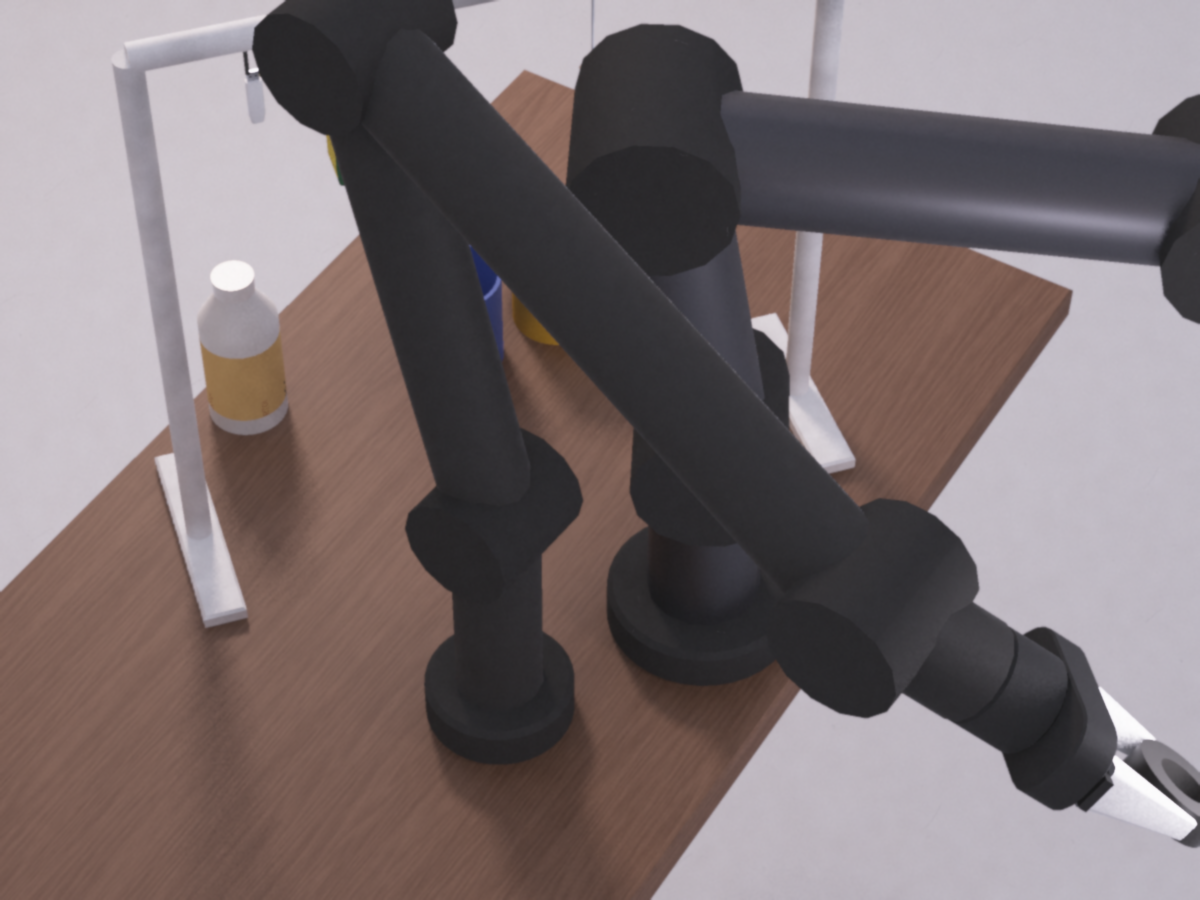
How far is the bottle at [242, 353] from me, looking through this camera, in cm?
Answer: About 192 centimetres.
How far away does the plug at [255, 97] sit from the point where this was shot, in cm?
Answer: About 164 centimetres.
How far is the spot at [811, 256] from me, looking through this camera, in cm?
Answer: About 189 centimetres.
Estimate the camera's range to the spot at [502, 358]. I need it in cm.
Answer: About 203 centimetres.
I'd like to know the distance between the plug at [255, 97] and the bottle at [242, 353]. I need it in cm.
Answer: About 32 centimetres.
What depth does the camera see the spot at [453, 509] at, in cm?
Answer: About 162 centimetres.
